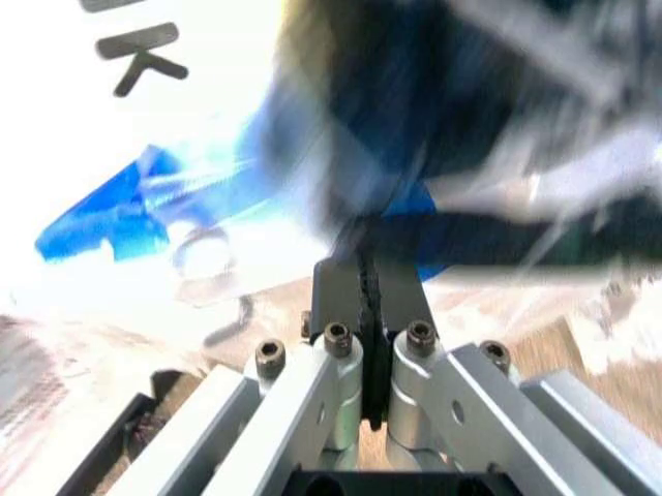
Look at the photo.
> Let me know the depth of the spot at pixel (627,305). Answer in cm. Answer in JSON.
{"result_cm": 53.4}
> Depth estimate for the spot at pixel (25,331), please. Answer in cm. Answer in JSON.
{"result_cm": 26.6}
> distance from camera to the spot at pixel (625,347)? Answer in cm. Answer in JSON.
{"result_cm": 51.8}
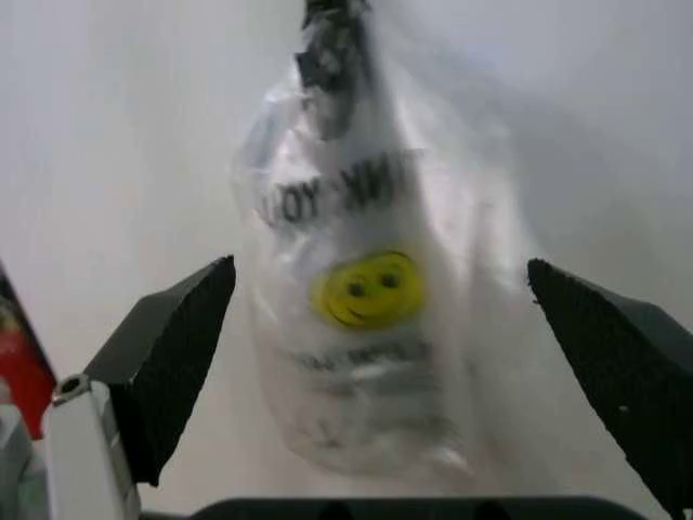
> Let me know the depth of the spot at pixel (122,142). Answer in cm. Answer in JSON.
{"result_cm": 49.8}
> Depth estimate for the spot at pixel (253,446), please. Answer in cm. Answer in JSON.
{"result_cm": 57.7}
> distance from camera to the spot at pixel (114,128)? Answer in cm. Answer in JSON.
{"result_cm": 49.7}
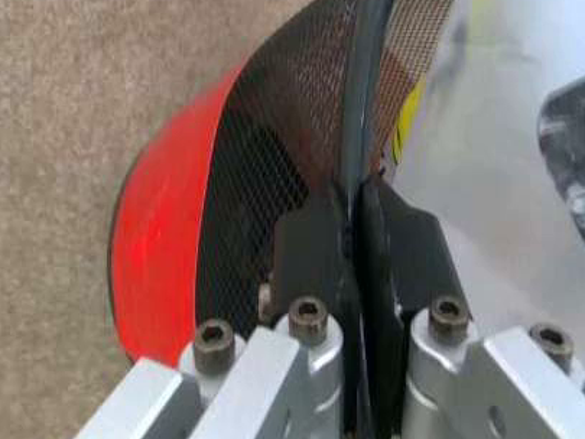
> Let me know the depth of the spot at pixel (59,381). Answer in cm. Answer in JSON.
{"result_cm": 36.4}
> Depth estimate for the spot at pixel (54,71), please. Answer in cm. Answer in JSON.
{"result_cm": 38.3}
> distance from camera to the spot at pixel (42,406)? Answer in cm. Answer in JSON.
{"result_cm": 35.7}
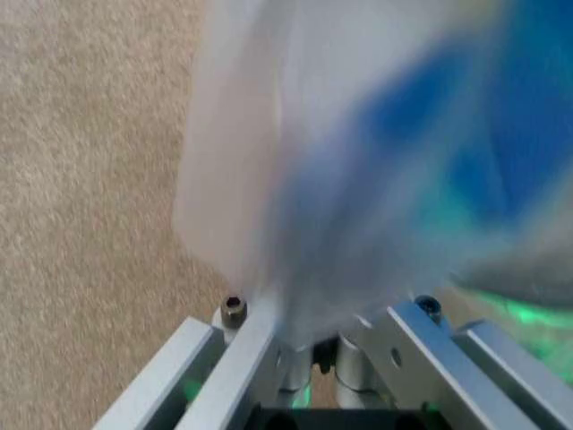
> Let me know the depth of the spot at pixel (145,286). Answer in cm. Answer in JSON.
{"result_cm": 33.0}
> Depth estimate for the spot at pixel (123,88), please. Answer in cm. Answer in JSON.
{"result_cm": 36.7}
> distance from camera to the spot at pixel (124,197)? Answer in cm. Answer in JSON.
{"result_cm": 34.5}
